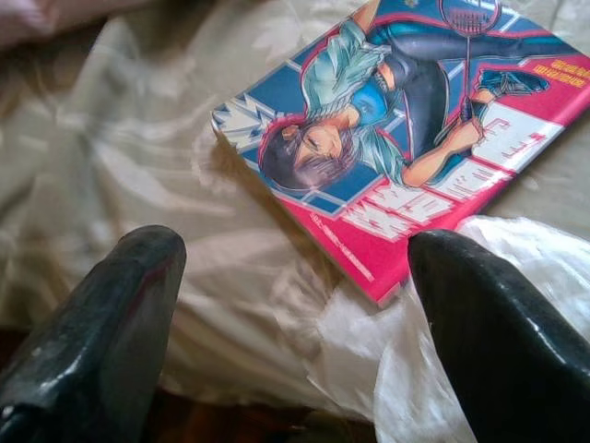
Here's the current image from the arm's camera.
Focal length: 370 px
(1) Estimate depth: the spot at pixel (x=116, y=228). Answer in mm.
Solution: 245 millimeters
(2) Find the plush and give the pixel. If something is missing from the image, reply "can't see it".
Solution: can't see it
